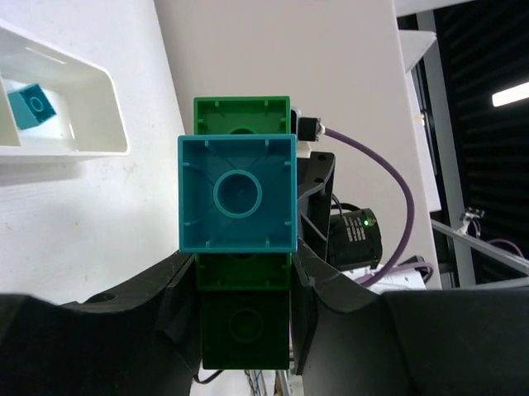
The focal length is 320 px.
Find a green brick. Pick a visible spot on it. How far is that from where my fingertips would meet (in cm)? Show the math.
Where the fingertips would meet: pixel (253, 237), depth: about 14.9 cm
Green brick: pixel (245, 323), depth: about 11.3 cm
Ahead = object depth - fingertip depth = 11.3 - 14.9 = -3.6 cm
Right of the fingertips: about -0.2 cm
Down from the fingertips: about 2.6 cm
Distance = sqrt(ahead^2 + right^2 + down^2) = sqrt((-3.6)^2 + (-0.2)^2 + 2.6^2) = 4.4 cm
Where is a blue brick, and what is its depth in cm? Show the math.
Pixel: (237, 190)
Edges: (178, 193), (296, 193)
Apparent size = 296 - 178 = 118 px
Real size: about 3.4 cm
Distance = focal length * real size / apparent size = 320 * 3.4 / 118 = 9.2 cm
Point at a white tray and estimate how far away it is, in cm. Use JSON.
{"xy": [87, 129], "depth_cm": 36.8}
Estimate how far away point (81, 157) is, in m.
0.304
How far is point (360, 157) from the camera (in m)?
0.781
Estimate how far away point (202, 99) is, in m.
0.109
